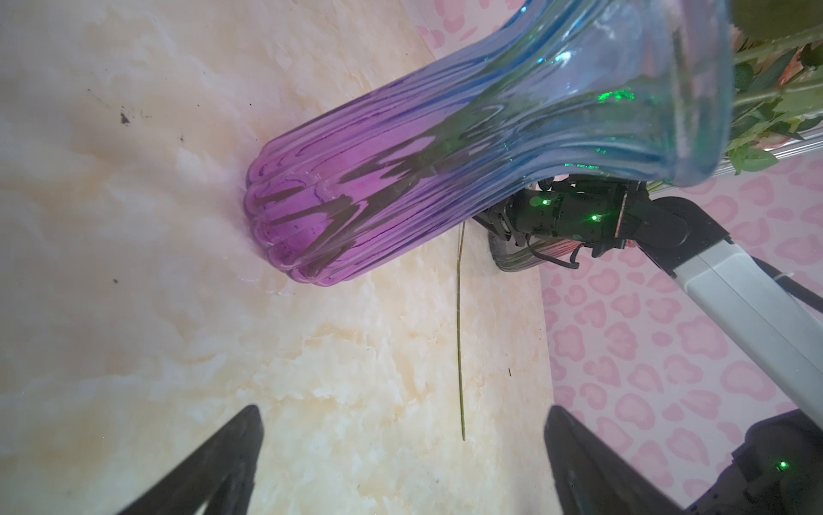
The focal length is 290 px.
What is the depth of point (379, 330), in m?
0.276
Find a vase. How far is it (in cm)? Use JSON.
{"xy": [596, 88], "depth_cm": 8.4}
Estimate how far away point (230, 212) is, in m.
0.188
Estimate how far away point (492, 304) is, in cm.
51.5
